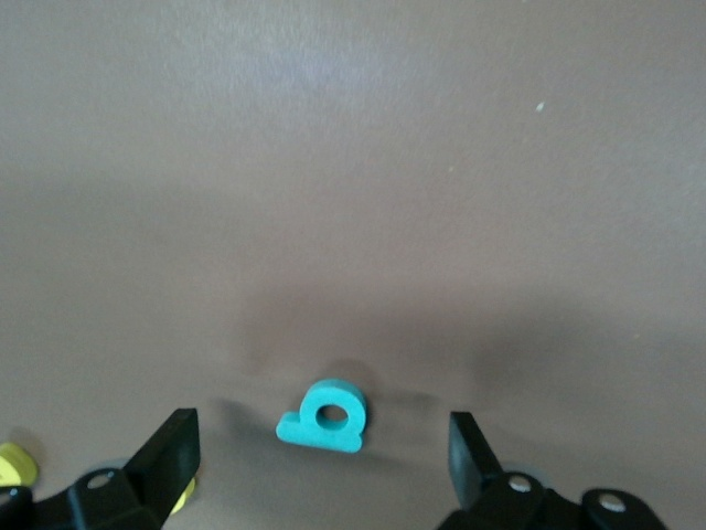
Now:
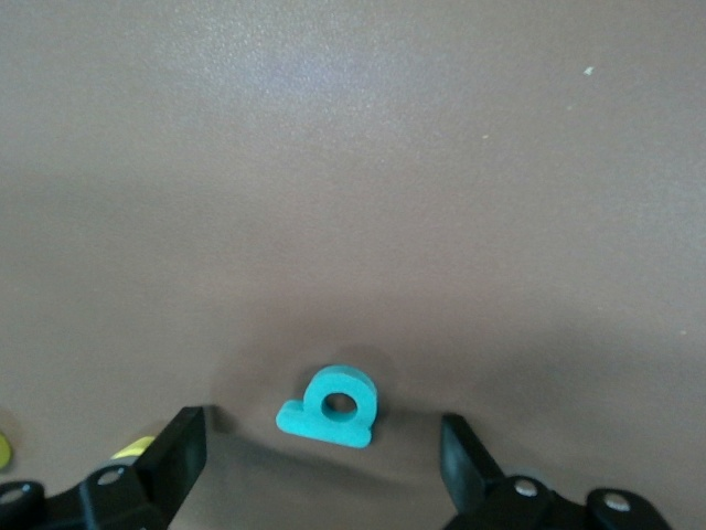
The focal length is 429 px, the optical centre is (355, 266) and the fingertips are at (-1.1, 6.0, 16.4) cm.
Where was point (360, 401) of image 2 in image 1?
[351, 411]
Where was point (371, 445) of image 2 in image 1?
[363, 448]
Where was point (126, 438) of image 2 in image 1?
[136, 446]
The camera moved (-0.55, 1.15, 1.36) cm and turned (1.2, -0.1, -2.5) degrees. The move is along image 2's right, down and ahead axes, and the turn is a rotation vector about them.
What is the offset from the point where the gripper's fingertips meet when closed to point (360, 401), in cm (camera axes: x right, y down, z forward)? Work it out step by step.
Match in image 1: (351, 411)
Lens distortion: small
Corrected for the turn = (351, 411) rotated by (-1.2, 0.1, 2.5) degrees = (345, 421)
Parallax in y = 421 - 401 = 20 px
Pixels from centre = 421 - 266 = 155 px
Depth = (focal length × move down - pixels from centre × move ahead) / parallax = (429 × 1.15 - 155 × 1.36) / 20 = (493.35 - 210.8) / 20 = 282.55 / 20 = 14.1 cm
Right of the camera = (x - centre x) × depth / focal length = (360 - 355) × 14.1 / 429 = 0.2 cm
Down from the camera = (y - centre y) × depth / focal length = (401 - 266) × 14.1 / 429 = 4.4 cm
From the fingertips = (right, down, depth) - fingertips = (0.2, 4.4, 14.1) - (-1.1, 6.0, 16.4) = (1.3, -1.6, -2.3) cm
Between the fingers? maybe
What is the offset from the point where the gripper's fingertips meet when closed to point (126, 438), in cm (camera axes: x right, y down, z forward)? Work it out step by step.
Match in image 1: (136, 446)
Lens distortion: small
Corrected for the turn = (136, 446) rotated by (-1.2, 0.1, 2.5) degrees = (127, 447)
Parallax in y = 447 - 438 = 9 px, too small to triangulate
Depth by eye ≈ 15.8 cm
Right of the camera ≈ -8.6 cm
Down from the camera ≈ 6.4 cm
From the fingertips = (right, down, depth) - fingertips = (-8.6, 6.4, 15.8) - (-1.1, 6.0, 16.4) = (-7.5, 0.4, -0.6) cm
Between the fingers? no
